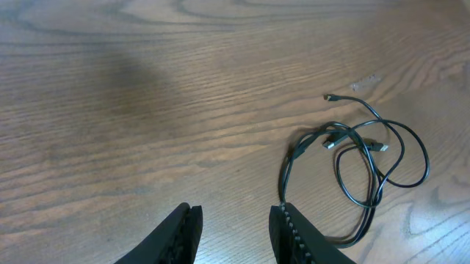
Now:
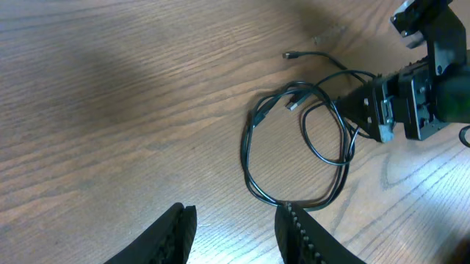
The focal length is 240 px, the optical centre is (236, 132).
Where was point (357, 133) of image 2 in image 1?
[386, 180]
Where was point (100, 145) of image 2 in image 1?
[158, 155]
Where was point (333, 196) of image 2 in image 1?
[358, 237]
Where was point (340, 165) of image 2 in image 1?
[367, 207]
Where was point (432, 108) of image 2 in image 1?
moved
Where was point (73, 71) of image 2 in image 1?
[144, 85]
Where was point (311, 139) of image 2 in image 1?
[342, 179]
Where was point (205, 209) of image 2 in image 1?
[242, 230]
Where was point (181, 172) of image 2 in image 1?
[224, 191]
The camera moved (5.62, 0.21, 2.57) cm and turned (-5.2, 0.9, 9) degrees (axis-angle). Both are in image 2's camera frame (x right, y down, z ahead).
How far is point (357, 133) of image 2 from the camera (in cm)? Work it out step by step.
In image 1: (386, 180)
Lens distortion: small
Corrected for the turn = (386, 180) rotated by (5.2, -0.9, -9) degrees = (383, 134)
Disparity in x = 383 - 357 = 26 px
Pixels from centre = 383 - 236 = 147 px
Depth = (focal length * move right - pixels from centre * move ahead) / disparity = (240 * 5.62 - 147 * 2.57) / 26 = (1348.8 - 377.79) / 26 = 971.01 / 26 = 37.3 cm
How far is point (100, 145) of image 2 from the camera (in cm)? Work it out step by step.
In image 1: (158, 155)
Lens distortion: small
Corrected for the turn = (158, 155) rotated by (5.2, -0.9, -9) degrees = (157, 145)
Disparity in x = 157 - 100 = 57 px
Pixels from centre = 157 - 236 = -79 px
Depth = (focal length * move right - pixels from centre * move ahead) / disparity = (240 * 5.62 - (-79) * 2.57) / 57 = (1348.8 - (-203.03)) / 57 = 1551.83 / 57 = 27.2 cm
